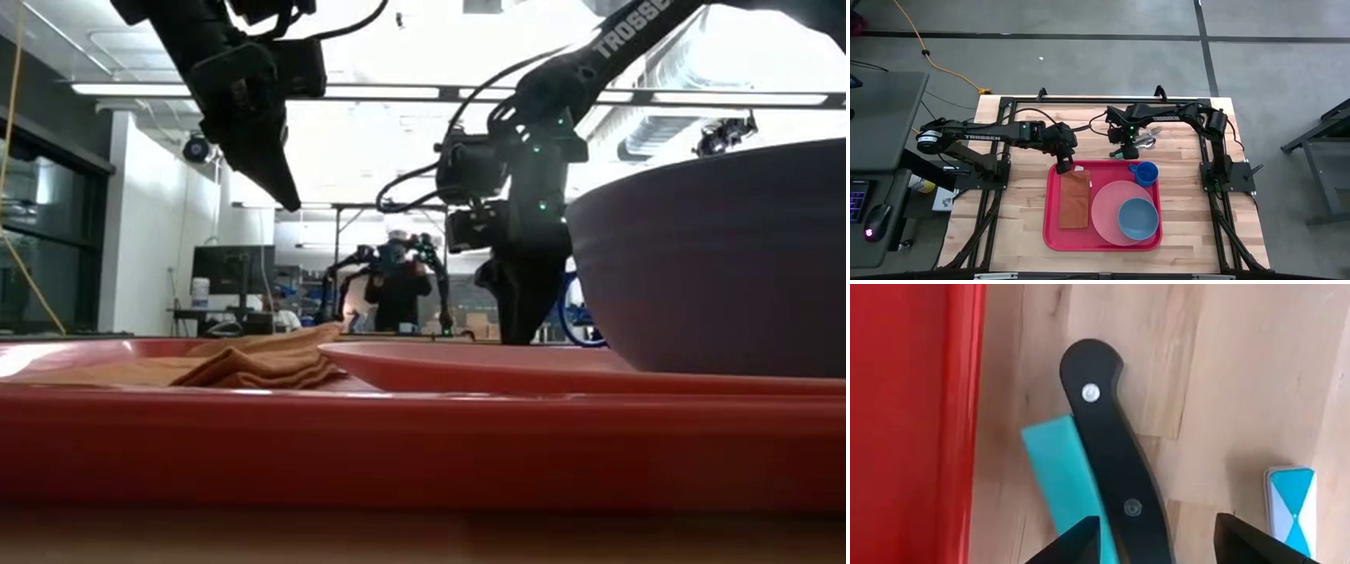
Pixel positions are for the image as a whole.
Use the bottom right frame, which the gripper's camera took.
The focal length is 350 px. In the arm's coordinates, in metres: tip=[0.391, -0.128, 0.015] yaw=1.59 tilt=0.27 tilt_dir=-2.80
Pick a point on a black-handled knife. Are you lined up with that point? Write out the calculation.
Black-handled knife: at (1126, 505)
Going straight down, the gripper lands at: (1156, 521)
Gap right in the picture ≈ -0.010 m
Gap up in the picture ≈ 0.005 m
Picture right, in the arm's axes = (cos(yaw), sin(yaw)) = (cos(1.59), sin(1.59)) = (-0.019, 1.000)
Picture up, in the arm's axes = (-sin(yaw), cos(yaw)) = (-1.000, -0.019)
Move = gap right · picture right + gap up · picture up = -0.010 · (-0.019, 1.000) + 0.005 · (-1.000, -0.019) = (-0.005, -0.010) m
Target = tip + move = (0.391, -0.128) + (-0.005, -0.010) = (0.386, -0.138) m
Distance to move = √((-0.005)² + (-0.010)²) = 0.011 m
Lined up (within 0.02 m)? 0.011 < 0.02, so yes
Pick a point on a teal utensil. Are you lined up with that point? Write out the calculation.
Teal utensil: at (1078, 505)
Going straight down, the gripper lands at: (1156, 521)
Gap right in the picture ≈ -0.026 m
Gap up in the picture ≈ 0.005 m
Picture right, in the arm's axes = (cos(yaw), sin(yaw)) = (cos(1.59), sin(1.59)) = (-0.019, 1.000)
Picture up, in the arm's axes = (-sin(yaw), cos(yaw)) = (-1.000, -0.019)
Move = gap right · picture right + gap up · picture up = -0.026 · (-0.019, 1.000) + 0.005 · (-1.000, -0.019) = (-0.005, -0.026) m
Target = tip + move = (0.391, -0.128) + (-0.005, -0.026) = (0.386, -0.154) m
Distance to move = √((-0.005)² + (-0.026)²) = 0.026 m
Lined up (within 0.02 m)? 0.026 ≥ 0.02, so no
